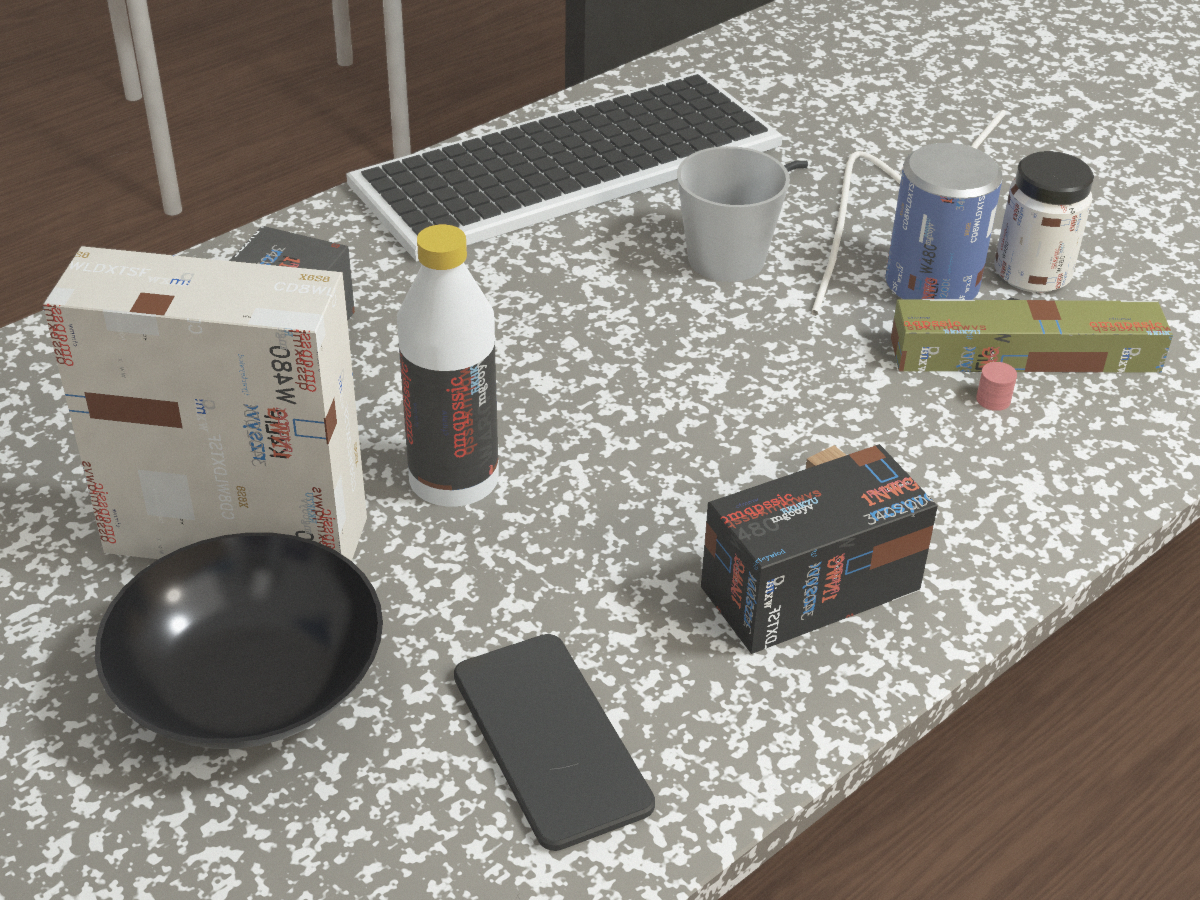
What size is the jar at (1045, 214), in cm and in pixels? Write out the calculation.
Real span ≈ 10.8 cm
Edges: (1026, 290), (1061, 152)
Span in the image = √((1061 - 1026)² + (290 - 152)²) = 142 px
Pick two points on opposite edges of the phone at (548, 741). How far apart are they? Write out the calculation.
Real span ≈ 7.0 cm
Edges: (500, 767), (604, 713)
Span in the image = √((604 - 500)² + (767 - 713)²) = 117 px
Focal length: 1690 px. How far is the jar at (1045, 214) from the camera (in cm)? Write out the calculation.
Distance from the camera = focal length · real span / span in the image = 1690 · 10.8 / 142 = 128.5 cm
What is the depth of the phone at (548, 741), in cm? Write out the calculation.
Distance from the camera = focal length · real span / span in the image = 1690 · 7.0 / 117 = 101.1 cm
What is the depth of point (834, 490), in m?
1.04
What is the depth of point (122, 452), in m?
1.03
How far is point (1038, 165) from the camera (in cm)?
128.9
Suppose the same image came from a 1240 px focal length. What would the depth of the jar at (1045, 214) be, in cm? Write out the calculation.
Distance from the camera = focal length · real span / span in the image = 1240 · 10.8 / 142 = 94.3 cm
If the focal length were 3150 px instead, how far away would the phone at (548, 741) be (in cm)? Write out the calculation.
Distance from the camera = focal length · real span / span in the image = 3150 · 7.0 / 117 = 188.5 cm
